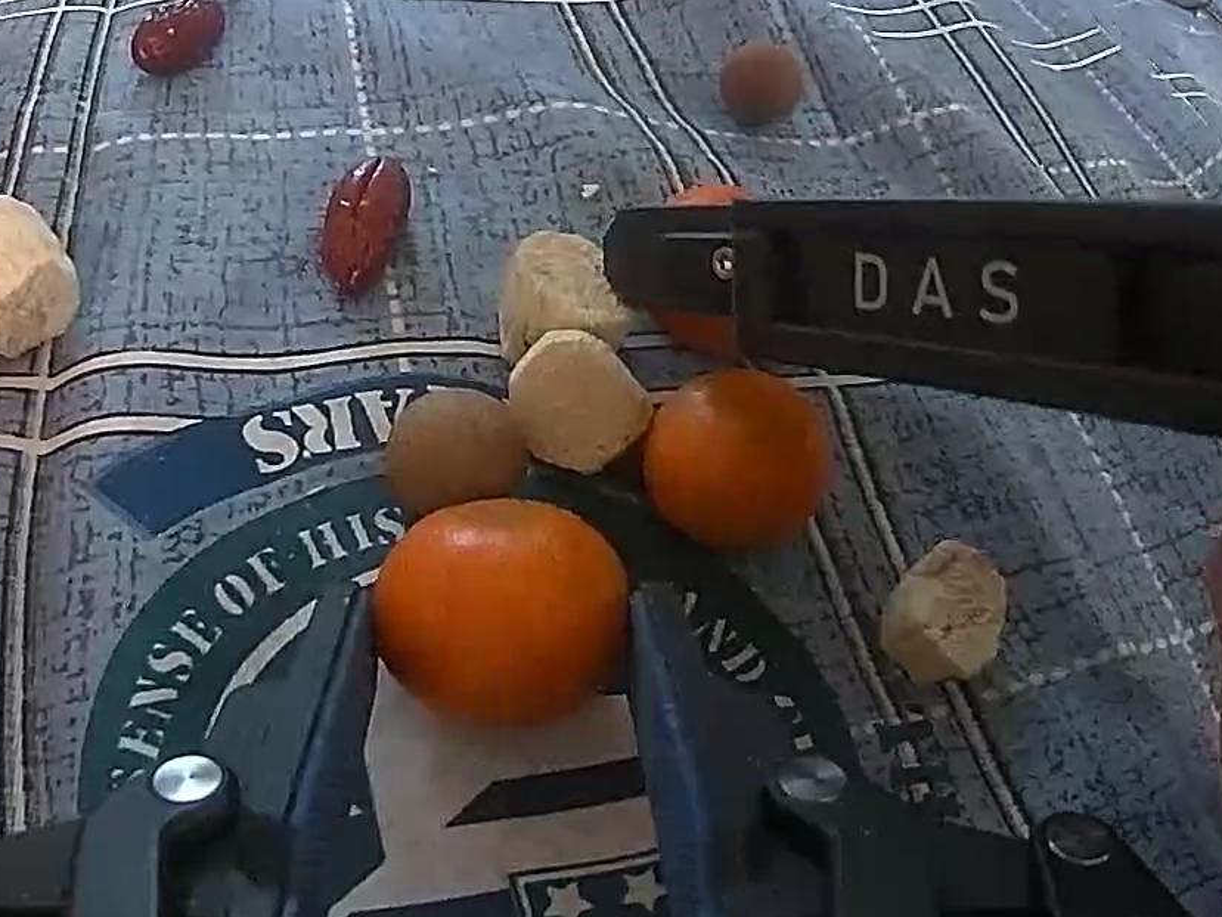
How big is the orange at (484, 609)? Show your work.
Real span ≈ 3.2 cm
Edge pixels: (373, 606), (626, 615)
Apparent span = sqrt((626 - 373)^2 + (615 - 606)^2) = 253 px
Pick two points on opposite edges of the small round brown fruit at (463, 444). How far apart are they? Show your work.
Real span ≈ 2.2 cm
Edge pixels: (384, 462), (518, 432)
Apparent span = sqrt((518 - 384)^2 + (462 - 432)^2) = 137 px
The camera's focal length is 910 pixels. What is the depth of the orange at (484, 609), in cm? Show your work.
Depth = focal length * real span / apparent span = 910 * 3.2 / 253 = 11.5 cm
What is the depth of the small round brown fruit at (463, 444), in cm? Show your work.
Depth = focal length * real span / apparent span = 910 * 2.2 / 137 = 14.6 cm
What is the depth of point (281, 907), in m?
0.064
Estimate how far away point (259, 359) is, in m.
0.168
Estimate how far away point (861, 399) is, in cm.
17.8
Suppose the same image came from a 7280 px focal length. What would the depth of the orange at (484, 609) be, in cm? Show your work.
Depth = focal length * real span / apparent span = 7280 * 3.2 / 253 = 92.1 cm
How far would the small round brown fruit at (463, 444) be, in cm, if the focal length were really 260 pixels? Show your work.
Depth = focal length * real span / apparent span = 260 * 2.2 / 137 = 4.2 cm
